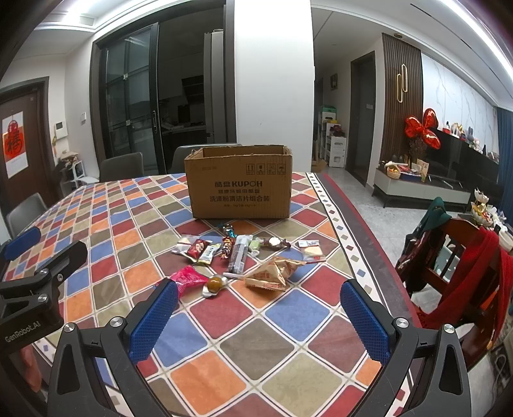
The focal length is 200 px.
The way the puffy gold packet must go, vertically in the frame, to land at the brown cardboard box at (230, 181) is up.
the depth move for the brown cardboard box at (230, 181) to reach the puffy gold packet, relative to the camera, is closer
